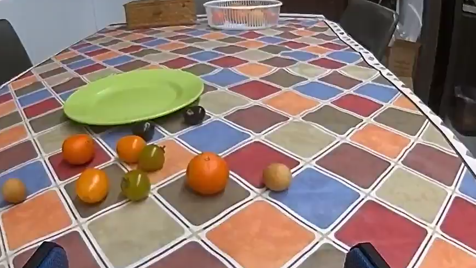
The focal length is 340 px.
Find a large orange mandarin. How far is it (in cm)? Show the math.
Position in the image: (205, 170)
Edge pixels: (186, 173), (228, 173)
Size in pixels = 228 - 186 = 42 px
True size ~ 3.8 cm
Distance from the camera = focal length * true size / size in pixels = 340 * 3.8 / 42 = 30.8 cm
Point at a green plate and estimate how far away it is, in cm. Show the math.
Position in the image: (135, 96)
Edge pixels: (63, 111), (203, 83)
Size in pixels = sqrt((203 - 63)**2 + (111 - 83)**2) = 143 px
True size ~ 21.5 cm
Distance from the camera = focal length * true size / size in pixels = 340 * 21.5 / 143 = 51.1 cm
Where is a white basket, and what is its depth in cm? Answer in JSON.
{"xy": [233, 14], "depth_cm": 95.9}
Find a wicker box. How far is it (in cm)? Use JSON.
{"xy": [172, 9], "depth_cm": 109.4}
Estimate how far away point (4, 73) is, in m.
1.12
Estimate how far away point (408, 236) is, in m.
0.24
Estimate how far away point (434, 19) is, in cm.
153.6
